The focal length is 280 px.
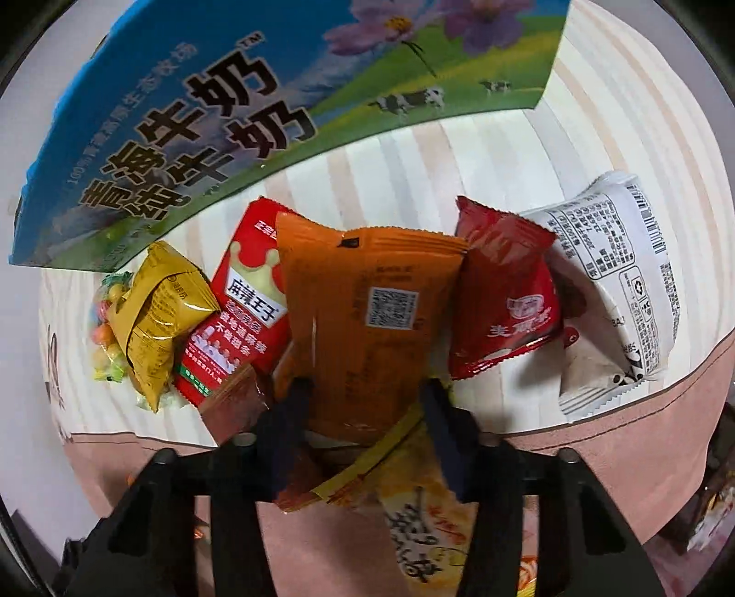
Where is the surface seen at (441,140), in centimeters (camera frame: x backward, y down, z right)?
(-11.2, -8.1, 3.6)

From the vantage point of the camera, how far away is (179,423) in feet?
0.531

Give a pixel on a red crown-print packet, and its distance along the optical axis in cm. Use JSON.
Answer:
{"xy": [244, 303], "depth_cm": 13.0}

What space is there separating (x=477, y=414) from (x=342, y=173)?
5.09 inches

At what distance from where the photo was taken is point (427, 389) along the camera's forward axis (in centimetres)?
10.2

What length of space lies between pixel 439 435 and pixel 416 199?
0.313 feet

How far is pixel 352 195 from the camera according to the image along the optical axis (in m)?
0.125

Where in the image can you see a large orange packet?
[368,317]

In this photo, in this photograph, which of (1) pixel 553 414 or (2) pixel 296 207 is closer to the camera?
(1) pixel 553 414

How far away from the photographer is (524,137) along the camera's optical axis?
101 millimetres

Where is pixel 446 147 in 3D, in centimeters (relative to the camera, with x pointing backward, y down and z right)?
(-11.2, -7.7, 3.7)

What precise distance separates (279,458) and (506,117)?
0.559 feet

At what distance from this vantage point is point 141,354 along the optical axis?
0.403 feet

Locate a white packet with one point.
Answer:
(616,294)

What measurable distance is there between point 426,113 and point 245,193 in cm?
10.5

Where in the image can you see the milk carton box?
[257,115]

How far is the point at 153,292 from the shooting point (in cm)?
12.0

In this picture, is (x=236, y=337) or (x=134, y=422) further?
(x=134, y=422)

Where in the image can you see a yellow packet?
(423, 519)

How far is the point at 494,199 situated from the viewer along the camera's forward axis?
0.108 m

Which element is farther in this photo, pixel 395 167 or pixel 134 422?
pixel 134 422

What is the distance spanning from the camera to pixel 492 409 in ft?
0.373
